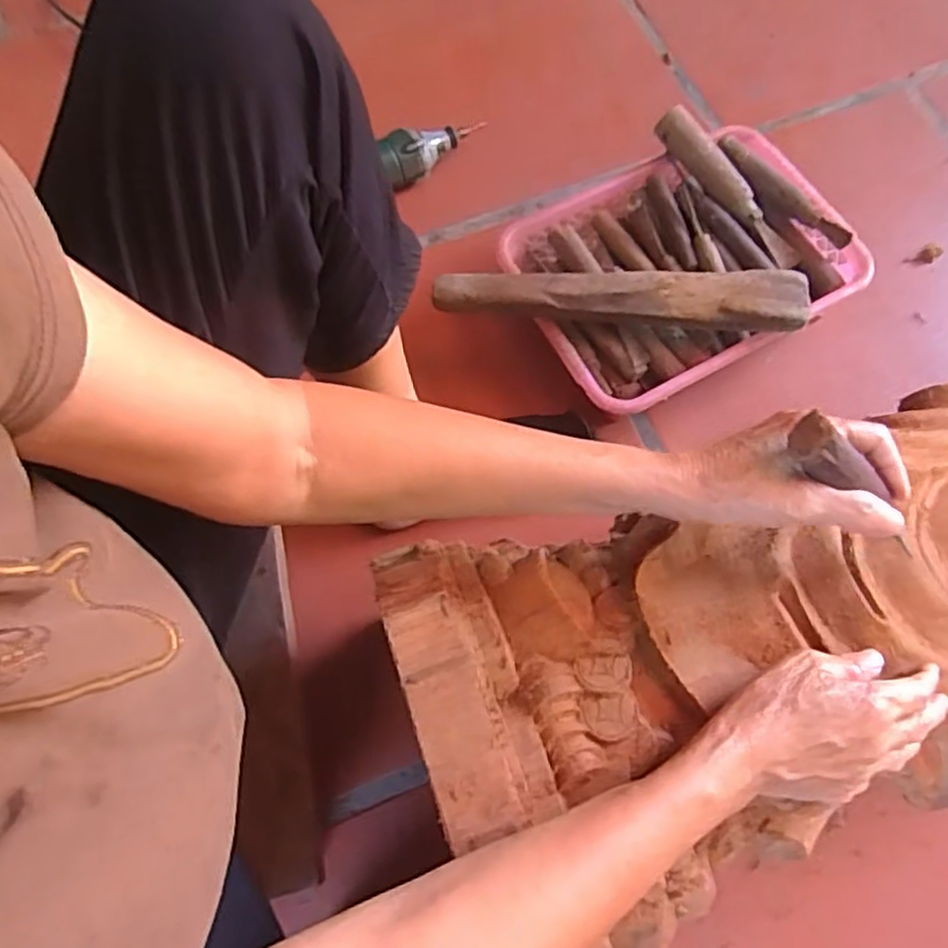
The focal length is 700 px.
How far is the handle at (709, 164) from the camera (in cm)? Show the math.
Opposite edges: (663, 115), (758, 223)
Physical span ≈ 14.7 cm
Span in the image = √((758 − 663)² + (223 − 115)²) = 144 px
Depth = focal length × physical span / span in the image = 700 × 14.7 / 144 = 71.5 cm
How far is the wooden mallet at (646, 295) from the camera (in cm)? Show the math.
Opposite edges: (433, 300), (811, 300)
Physical span ≈ 34.5 cm
Span in the image = 811 − 433 = 378 px
Depth = focal length × physical span / span in the image = 700 × 34.5 / 378 = 63.9 cm
